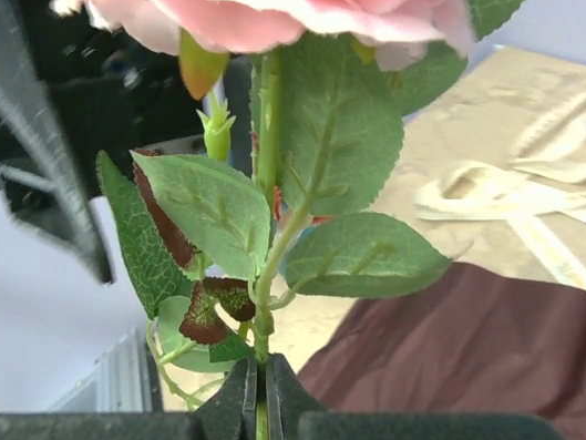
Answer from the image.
[request] What is the distance between the camera and pixel column 465, row 265?
[reply] approximately 19.6 inches
[request] What is the distance between the camera and pixel column 14, row 346?
[reply] approximately 29.4 inches
[request] What is the distance between the camera and pixel column 371, row 367?
[reply] approximately 19.2 inches
[request] What is the distance between the camera and pixel column 194, row 247?
[reply] approximately 5.0 inches
[request] What is the distance between the camera and pixel column 555, row 278?
[reply] approximately 17.9 inches
[request] What is the distance between the camera and pixel column 248, row 360?
[reply] approximately 5.0 inches
[request] Where along the depth axis is pixel column 14, row 73, counting from the camera?
[reply] approximately 5.9 inches
[request] Please determine how far apart pixel column 248, row 360 and pixel column 14, row 73 are.
[reply] approximately 4.6 inches
